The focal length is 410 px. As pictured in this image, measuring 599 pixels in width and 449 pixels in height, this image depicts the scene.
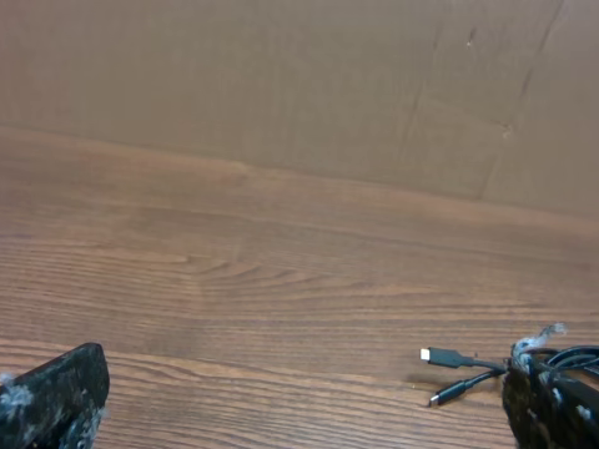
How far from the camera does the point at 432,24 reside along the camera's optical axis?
0.518 meters

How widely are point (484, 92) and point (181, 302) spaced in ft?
1.601

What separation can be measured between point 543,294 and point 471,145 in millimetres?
253

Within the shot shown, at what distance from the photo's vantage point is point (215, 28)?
0.525 m

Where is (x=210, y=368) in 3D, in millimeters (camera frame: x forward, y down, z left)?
(292, 103, 64)

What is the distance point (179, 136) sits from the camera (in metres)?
0.597

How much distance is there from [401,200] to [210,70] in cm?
32.1

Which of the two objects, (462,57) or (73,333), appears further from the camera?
(462,57)

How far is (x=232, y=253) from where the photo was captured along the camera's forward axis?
414 mm

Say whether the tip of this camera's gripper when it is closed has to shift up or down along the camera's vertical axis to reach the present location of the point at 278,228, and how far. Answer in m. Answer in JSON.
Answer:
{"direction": "up", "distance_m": 0.029}

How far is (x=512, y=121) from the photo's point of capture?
57.8 cm

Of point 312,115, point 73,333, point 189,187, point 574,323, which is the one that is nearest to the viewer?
point 73,333

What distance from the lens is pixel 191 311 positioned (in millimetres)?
338

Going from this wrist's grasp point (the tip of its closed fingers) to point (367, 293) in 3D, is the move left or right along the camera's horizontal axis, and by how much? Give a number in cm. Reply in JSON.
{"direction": "right", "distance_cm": 6.4}

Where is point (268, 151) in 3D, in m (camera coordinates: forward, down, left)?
(0.606, -0.108, 0.045)

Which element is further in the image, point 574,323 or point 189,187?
point 189,187

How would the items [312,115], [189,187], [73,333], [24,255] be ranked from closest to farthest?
1. [73,333]
2. [24,255]
3. [189,187]
4. [312,115]

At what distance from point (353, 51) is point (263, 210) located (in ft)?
0.800

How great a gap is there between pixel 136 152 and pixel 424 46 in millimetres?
426

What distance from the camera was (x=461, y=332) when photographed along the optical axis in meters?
0.363

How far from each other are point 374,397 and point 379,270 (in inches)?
6.33

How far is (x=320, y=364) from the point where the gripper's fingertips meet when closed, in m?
0.227

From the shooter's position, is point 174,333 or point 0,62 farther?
point 0,62

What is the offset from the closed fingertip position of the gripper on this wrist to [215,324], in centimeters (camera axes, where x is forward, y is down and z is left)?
(23.3, 4.7, 7.0)

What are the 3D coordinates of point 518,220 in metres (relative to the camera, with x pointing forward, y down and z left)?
(0.595, -0.006, -0.329)

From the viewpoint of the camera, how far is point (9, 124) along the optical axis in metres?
0.596

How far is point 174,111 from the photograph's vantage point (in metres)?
0.580
